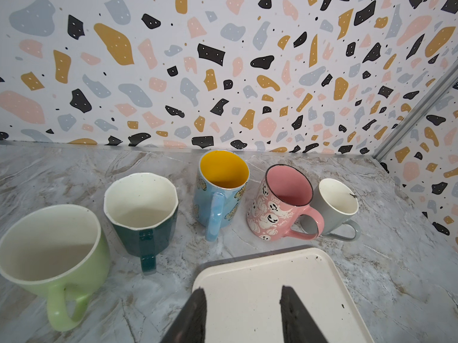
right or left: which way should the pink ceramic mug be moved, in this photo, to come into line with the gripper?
left
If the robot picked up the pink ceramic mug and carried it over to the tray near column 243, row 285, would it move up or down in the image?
down
